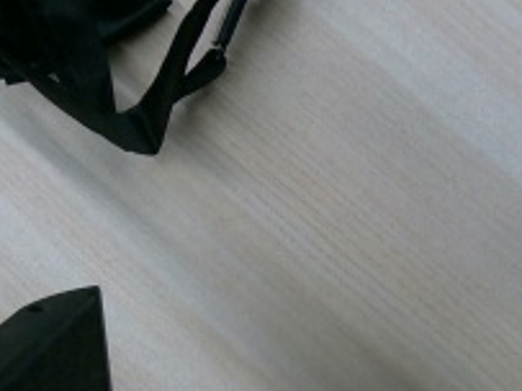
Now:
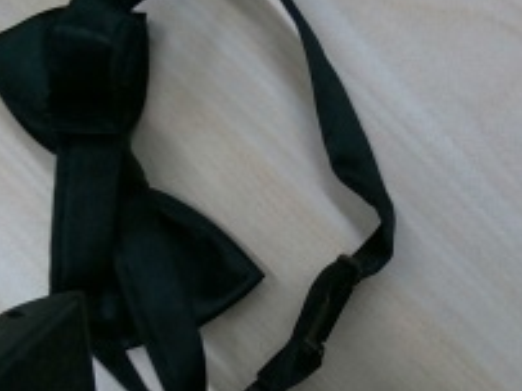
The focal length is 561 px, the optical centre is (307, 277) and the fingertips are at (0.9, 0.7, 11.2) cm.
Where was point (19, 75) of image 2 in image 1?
out of view
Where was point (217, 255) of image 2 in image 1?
out of view
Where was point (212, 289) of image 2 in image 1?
[111, 9]
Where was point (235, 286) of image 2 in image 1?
[137, 7]
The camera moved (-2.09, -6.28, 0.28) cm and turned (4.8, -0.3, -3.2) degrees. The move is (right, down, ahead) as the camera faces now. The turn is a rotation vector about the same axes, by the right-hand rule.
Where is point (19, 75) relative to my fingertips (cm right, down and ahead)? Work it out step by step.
Match in image 1: out of view, so can't triangulate
Depth ≈ 15.1 cm
Right of the camera = (x - centre x) × depth / focal length = (19 - 307) × 15.1 / 561 = -7.8 cm
Down from the camera = (y - centre y) × depth / focal length = (75 - 277) × 15.1 / 561 = -5.4 cm
Offset = (right, down, depth) - fingertips = (-7.8, -5.4, 15.1) - (0.9, 0.7, 11.2) = (-8.7, -6.1, 3.9) cm
If I closed now, would that point be between the fingertips? no
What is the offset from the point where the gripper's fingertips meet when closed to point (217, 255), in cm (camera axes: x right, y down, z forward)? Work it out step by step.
Match in image 1: out of view, so can't triangulate
Depth ≈ 15.1 cm
Right of the camera = (x - centre x) × depth / focal length = (217 - 307) × 15.1 / 561 = -2.4 cm
Down from the camera = (y - centre y) × depth / focal length = (255 - 277) × 15.1 / 561 = -0.6 cm
Offset = (right, down, depth) - fingertips = (-2.4, -0.6, 15.1) - (0.9, 0.7, 11.2) = (-3.3, -1.3, 3.9) cm
If I closed now, would that point be between the fingertips? no
